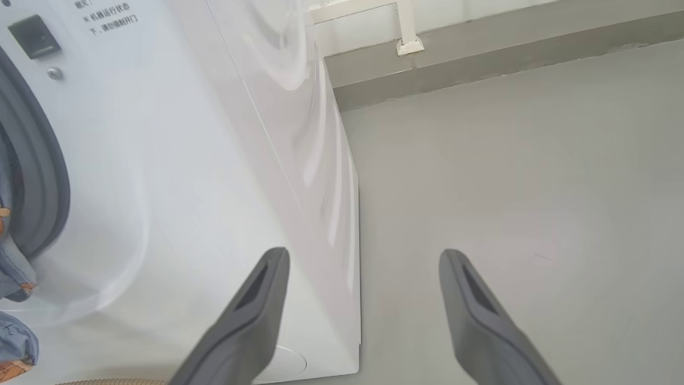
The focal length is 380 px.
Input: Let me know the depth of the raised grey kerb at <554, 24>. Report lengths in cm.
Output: 103.5 cm.
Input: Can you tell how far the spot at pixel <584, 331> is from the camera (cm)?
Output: 46.3 cm.
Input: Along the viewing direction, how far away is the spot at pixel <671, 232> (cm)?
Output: 53.7 cm.
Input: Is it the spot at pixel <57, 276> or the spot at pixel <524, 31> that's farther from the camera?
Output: The spot at pixel <524, 31>.
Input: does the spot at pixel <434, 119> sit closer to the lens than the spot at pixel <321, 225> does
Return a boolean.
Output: False
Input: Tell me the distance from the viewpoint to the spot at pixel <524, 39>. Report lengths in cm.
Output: 101.9 cm.
